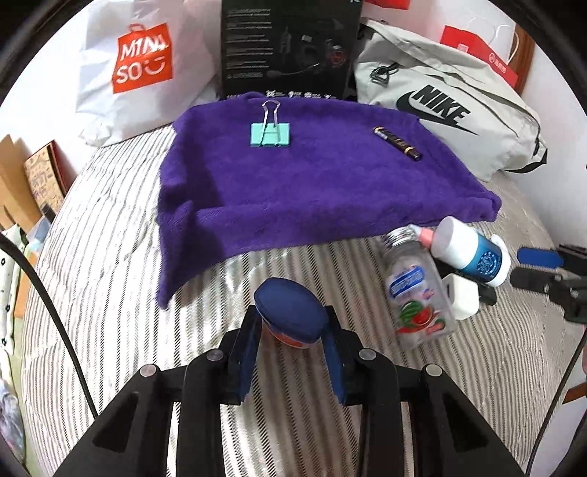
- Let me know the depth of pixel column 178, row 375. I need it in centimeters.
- 6.7 centimeters.
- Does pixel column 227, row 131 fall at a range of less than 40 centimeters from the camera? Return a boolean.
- True
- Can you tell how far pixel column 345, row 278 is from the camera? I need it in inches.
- 6.1 inches.
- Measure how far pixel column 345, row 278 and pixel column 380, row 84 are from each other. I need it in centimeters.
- 34.6 centimeters.
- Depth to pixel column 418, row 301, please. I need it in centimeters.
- 11.7 centimeters.
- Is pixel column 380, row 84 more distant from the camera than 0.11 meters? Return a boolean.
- True
